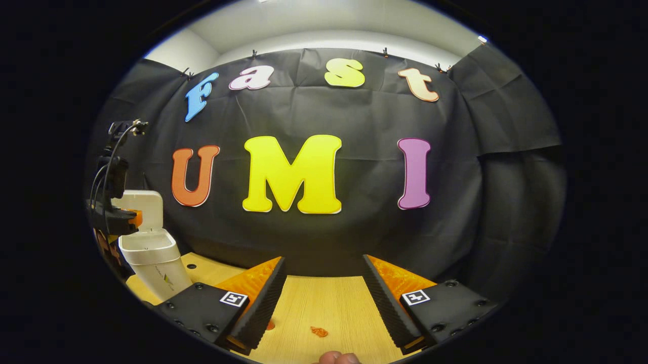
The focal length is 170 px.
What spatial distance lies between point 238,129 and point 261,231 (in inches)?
18.41

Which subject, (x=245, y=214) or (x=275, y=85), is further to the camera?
(x=275, y=85)

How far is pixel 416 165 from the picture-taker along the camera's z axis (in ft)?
1.81

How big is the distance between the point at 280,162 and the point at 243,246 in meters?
0.40

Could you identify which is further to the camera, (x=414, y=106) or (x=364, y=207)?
(x=414, y=106)

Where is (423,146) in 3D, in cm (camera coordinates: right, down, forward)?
(41.3, -18.9, 56.2)

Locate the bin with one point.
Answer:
(152, 257)

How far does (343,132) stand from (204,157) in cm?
58.4

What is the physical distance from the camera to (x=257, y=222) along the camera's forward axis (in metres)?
0.53

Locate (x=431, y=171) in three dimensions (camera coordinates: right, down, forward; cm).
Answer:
(43.7, -6.9, 55.5)

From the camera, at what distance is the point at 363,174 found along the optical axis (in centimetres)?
54.6

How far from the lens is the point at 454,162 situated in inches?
22.15

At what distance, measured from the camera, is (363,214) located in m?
0.54

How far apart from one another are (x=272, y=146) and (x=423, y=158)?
58.4cm

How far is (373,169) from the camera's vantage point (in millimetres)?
548

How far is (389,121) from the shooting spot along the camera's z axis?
1.921 ft

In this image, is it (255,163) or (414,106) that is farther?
(414,106)

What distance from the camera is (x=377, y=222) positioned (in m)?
0.55
